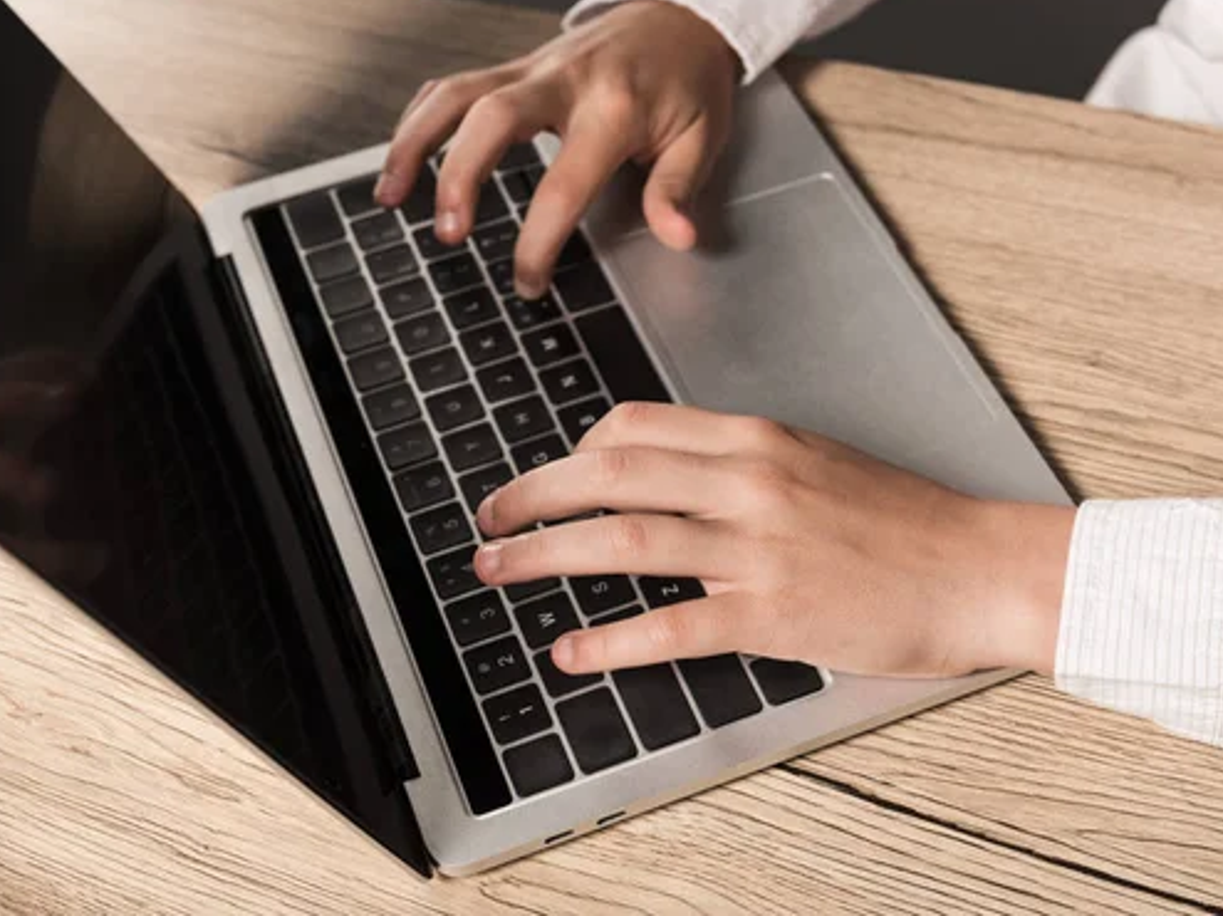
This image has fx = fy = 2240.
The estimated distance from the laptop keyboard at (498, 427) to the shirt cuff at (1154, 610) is 251 millimetres.
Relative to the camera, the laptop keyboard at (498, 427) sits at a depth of 846 millimetres.
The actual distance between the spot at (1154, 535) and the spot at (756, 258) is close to 200 millimetres.
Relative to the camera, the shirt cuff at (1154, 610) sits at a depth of 783 millimetres.
